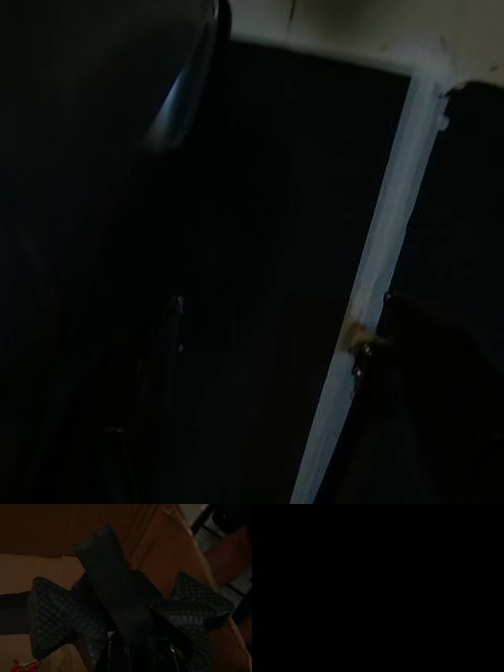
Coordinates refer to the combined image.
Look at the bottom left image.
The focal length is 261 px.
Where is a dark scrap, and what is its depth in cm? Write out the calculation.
Location: (0, 615)
Edge pixels: (3, 594), (6, 634)
Size in pixels = √((6 - 3)² + (634 - 594)²) = 40 px
Actual size ≈ 2.3 cm
Depth = focal length × actual size / size in pixels = 261 × 2.3 / 40 = 15.0 cm
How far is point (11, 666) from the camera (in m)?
0.299
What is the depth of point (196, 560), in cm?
31.4
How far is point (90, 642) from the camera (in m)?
0.113
